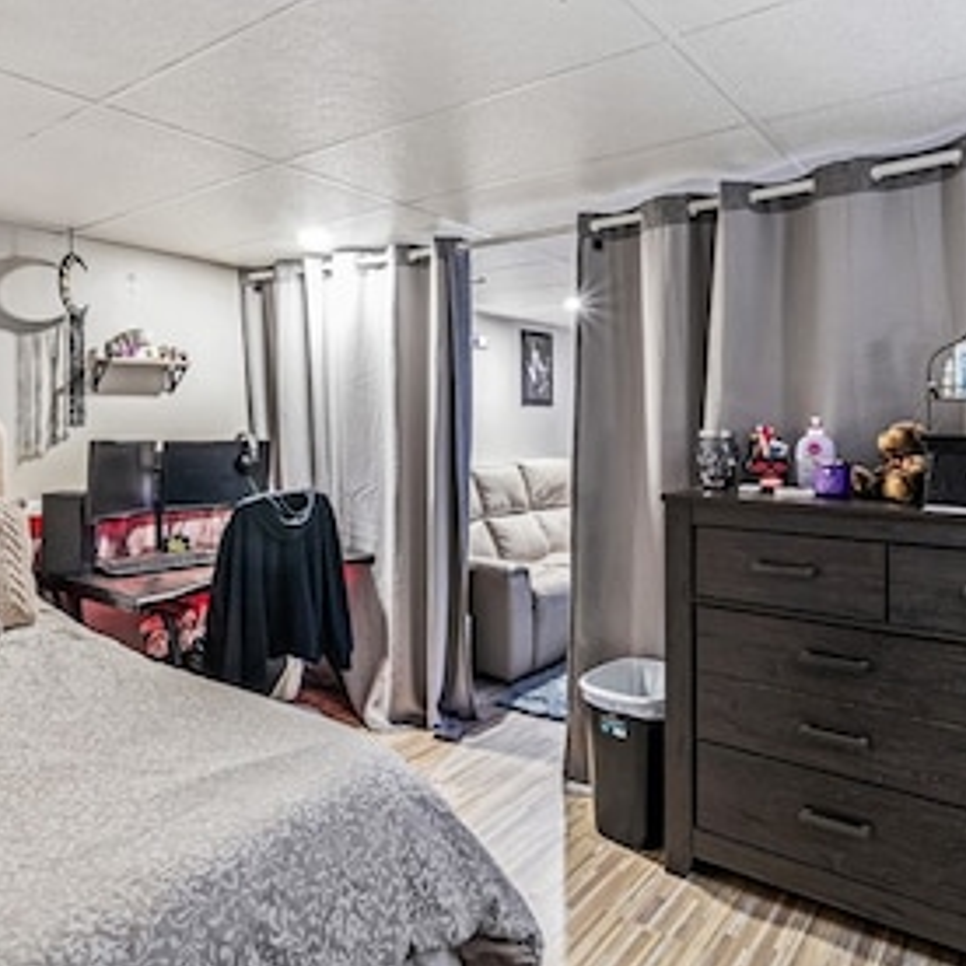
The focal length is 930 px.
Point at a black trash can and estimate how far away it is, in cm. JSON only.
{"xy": [628, 750], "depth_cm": 211.5}
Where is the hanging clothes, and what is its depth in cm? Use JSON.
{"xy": [278, 589], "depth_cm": 243.8}
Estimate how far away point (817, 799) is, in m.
1.82
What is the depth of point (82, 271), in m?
2.72
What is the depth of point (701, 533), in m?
1.98
